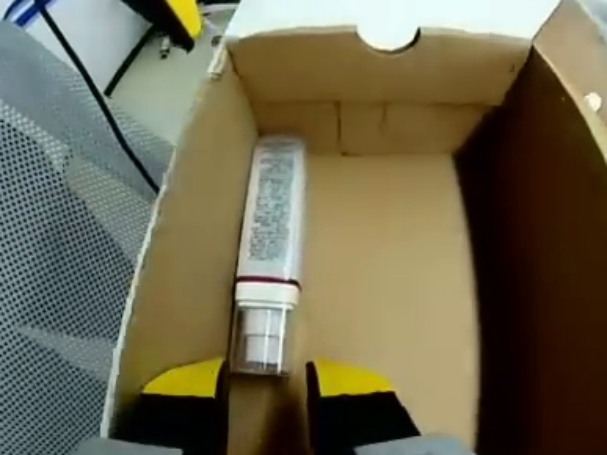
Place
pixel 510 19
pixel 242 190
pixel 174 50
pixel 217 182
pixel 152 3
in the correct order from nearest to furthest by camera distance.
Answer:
pixel 152 3 < pixel 217 182 < pixel 242 190 < pixel 510 19 < pixel 174 50

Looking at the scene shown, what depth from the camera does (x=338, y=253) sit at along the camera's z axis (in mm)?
170

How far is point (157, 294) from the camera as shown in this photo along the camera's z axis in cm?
8.9

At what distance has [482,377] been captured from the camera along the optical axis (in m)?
0.131

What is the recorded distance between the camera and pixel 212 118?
0.123 metres

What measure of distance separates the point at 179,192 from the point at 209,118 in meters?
0.037

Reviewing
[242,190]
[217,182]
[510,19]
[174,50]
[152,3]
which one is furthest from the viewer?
[174,50]

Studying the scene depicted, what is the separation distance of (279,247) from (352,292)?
4.4 cm

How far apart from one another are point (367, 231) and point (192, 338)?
0.106 m

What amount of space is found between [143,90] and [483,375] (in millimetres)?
1877

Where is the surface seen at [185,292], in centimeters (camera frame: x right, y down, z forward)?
(-3.9, 2.2, 10.5)

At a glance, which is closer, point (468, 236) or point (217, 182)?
point (217, 182)

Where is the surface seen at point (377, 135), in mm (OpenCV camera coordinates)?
(43, -52, 182)

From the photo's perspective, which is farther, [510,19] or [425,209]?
[510,19]

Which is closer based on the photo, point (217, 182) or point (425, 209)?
point (217, 182)

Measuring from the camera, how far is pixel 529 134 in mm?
129

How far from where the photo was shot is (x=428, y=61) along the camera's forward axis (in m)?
0.132

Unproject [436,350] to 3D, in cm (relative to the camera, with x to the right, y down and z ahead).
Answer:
(6.5, 5.9, 14.2)

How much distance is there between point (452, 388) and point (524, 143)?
12.1 cm

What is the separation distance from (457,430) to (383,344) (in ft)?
0.194

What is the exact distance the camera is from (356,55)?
134 millimetres

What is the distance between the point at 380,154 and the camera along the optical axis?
0.642 ft

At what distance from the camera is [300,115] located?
168 mm
